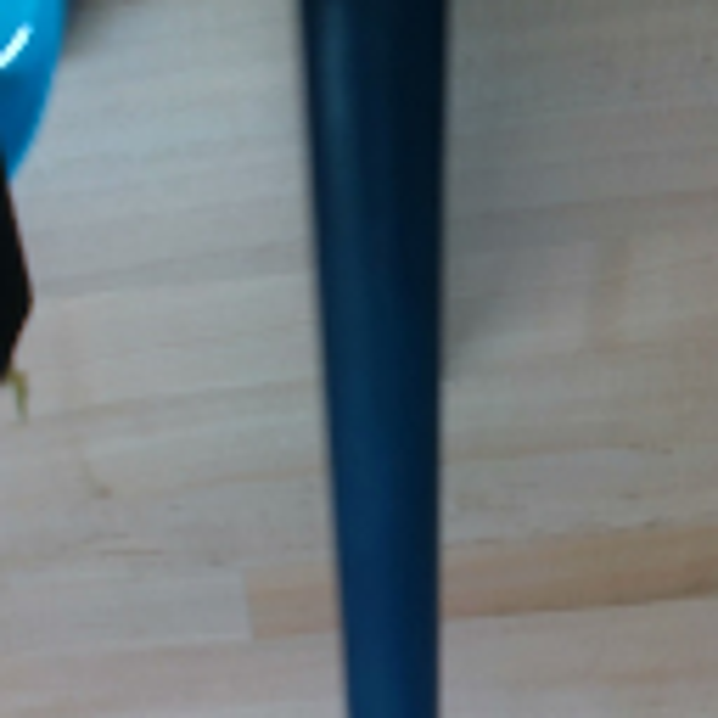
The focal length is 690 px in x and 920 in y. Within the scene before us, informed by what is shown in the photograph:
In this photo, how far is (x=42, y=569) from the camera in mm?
310

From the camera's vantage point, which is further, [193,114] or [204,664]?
[204,664]

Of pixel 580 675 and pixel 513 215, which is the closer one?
pixel 513 215

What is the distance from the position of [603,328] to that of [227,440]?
0.151 meters

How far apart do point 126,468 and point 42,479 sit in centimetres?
3.5

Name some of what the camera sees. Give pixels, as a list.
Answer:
- book (378, 367)

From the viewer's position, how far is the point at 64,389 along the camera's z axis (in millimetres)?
272

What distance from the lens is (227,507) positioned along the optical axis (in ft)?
0.977

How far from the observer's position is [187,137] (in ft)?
0.758

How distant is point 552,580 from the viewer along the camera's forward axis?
1.030 feet

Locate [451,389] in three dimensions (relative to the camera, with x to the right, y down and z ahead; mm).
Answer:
(36, 10, 271)

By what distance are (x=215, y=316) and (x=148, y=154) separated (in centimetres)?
5.0

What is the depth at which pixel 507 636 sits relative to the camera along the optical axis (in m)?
0.328

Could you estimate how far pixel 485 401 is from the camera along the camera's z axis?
0.898ft

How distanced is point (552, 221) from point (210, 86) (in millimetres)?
120

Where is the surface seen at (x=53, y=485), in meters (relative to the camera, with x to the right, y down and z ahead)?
(-0.128, 0.040, 0.291)

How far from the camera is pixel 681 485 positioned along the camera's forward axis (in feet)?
0.959
